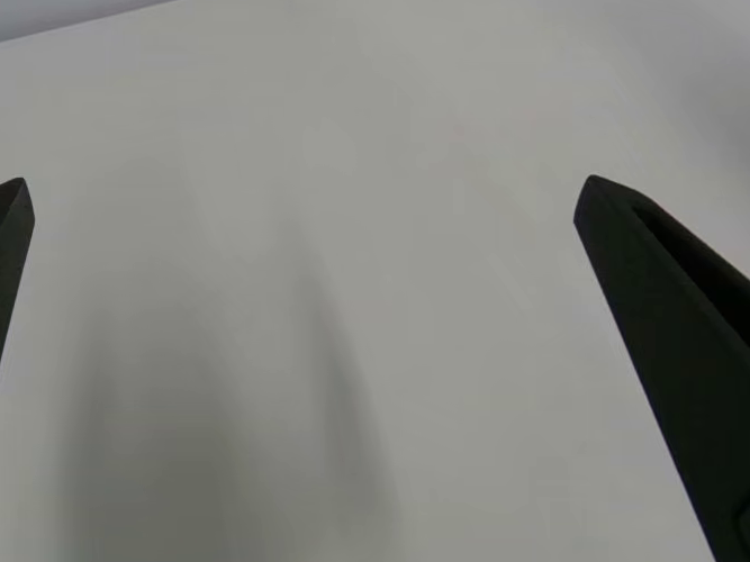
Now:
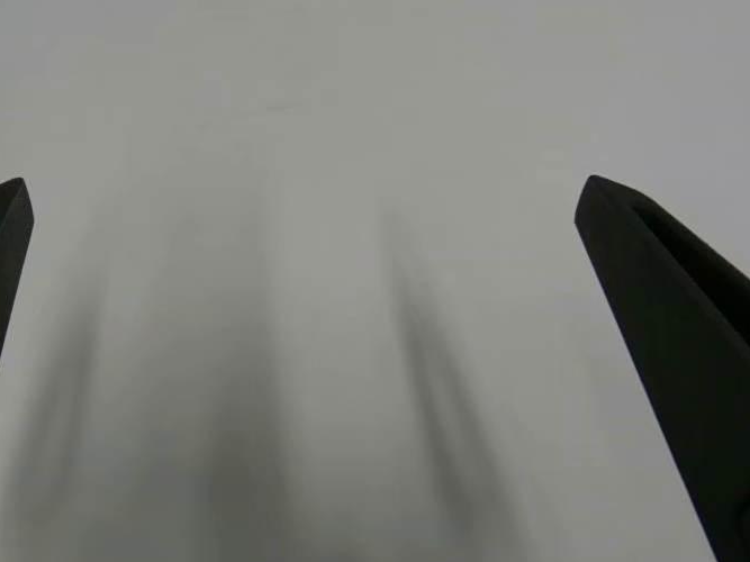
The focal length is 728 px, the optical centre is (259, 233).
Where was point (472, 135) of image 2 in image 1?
[410, 339]
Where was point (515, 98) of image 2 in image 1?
[442, 288]
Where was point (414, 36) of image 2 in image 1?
[345, 217]
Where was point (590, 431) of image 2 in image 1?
out of view
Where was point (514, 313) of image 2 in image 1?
[465, 546]
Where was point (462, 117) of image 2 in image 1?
[399, 317]
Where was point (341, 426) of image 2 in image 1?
out of view
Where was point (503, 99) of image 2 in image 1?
[432, 290]
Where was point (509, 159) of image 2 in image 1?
[444, 365]
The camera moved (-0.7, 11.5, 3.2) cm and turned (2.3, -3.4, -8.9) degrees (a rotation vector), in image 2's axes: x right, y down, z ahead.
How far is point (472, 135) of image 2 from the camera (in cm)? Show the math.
In image 1: (410, 339)
Lens distortion: small
Corrected for the turn = (410, 339) rotated by (-2.3, 3.4, 8.9) degrees = (436, 397)
Parallax in y = 397 − 135 = 262 px
Pixels from centre = 397 − 233 = 164 px
Depth = (focal length × move down − pixels from centre × move ahead) / parallax = (728 × 11.5 − 164 × 3.2) / 262 = (8372 − 524.8) / 262 = 7847.2 / 262 = 30.0 cm
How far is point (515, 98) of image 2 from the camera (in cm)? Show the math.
In image 1: (442, 288)
Lens distortion: small
Corrected for the turn = (442, 288) rotated by (-2.3, 3.4, 8.9) degrees = (476, 350)
Parallax in y = 350 − 98 = 252 px
Pixels from centre = 350 − 233 = 117 px
Depth = (focal length × move down − pixels from centre × move ahead) / parallax = (728 × 11.5 − 117 × 3.2) / 252 = (8372 − 374.4) / 252 = 7997.6 / 252 = 31.7 cm
